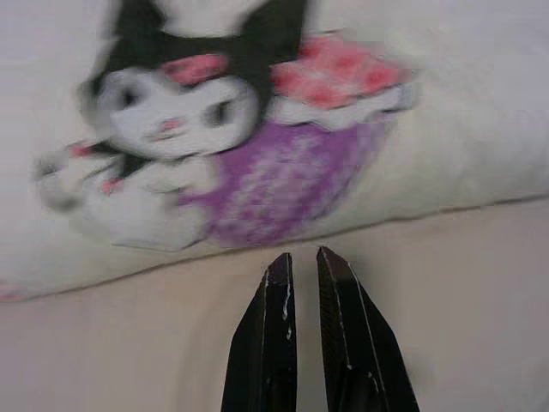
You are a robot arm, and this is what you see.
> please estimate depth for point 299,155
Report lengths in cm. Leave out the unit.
20.7
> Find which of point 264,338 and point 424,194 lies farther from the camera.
point 424,194
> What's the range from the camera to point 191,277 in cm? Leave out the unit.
26.7
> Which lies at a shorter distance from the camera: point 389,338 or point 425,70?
point 389,338
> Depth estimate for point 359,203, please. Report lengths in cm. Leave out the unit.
23.4
